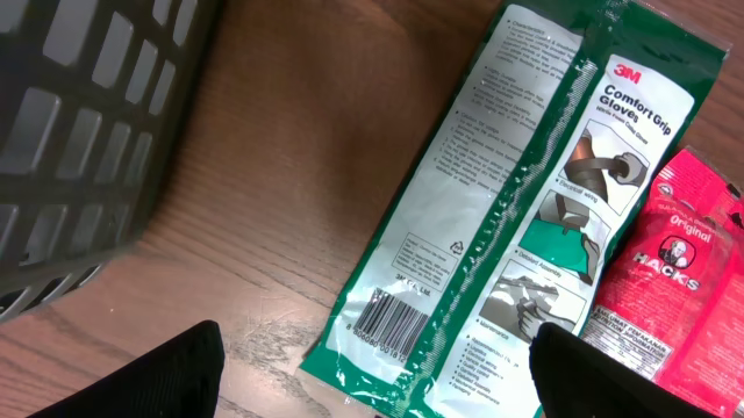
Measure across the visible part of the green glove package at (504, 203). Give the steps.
True size ≈ 12.8 cm
Endpoints: (420, 158), (607, 259)
Size in pixels = √((607 − 420)² + (259 − 158)²) = 213 px
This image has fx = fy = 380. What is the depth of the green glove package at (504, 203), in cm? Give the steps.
Distance = focal length × true size ÷ size in pixels = 380 × 12.8 ÷ 213 = 22.8 cm
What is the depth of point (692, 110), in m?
0.231
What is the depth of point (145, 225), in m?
0.234
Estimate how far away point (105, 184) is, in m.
0.165
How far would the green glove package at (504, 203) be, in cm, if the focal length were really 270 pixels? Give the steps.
Distance = focal length × true size ÷ size in pixels = 270 × 12.8 ÷ 213 = 16.2 cm
